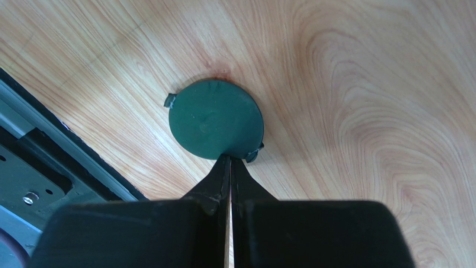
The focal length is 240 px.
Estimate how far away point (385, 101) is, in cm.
11.1
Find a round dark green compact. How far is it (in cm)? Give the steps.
Pixel: (215, 117)
Opposite edges: (168, 116), (263, 123)
Size in pixels = √((263 − 168)² + (123 − 116)²) = 95 px
True size ≈ 5.3 cm
Depth = focal length × true size ÷ size in pixels = 240 × 5.3 ÷ 95 = 13.4 cm
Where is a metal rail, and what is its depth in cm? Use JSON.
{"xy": [34, 168], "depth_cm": 18.0}
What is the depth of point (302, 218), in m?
0.03
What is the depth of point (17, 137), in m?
0.17
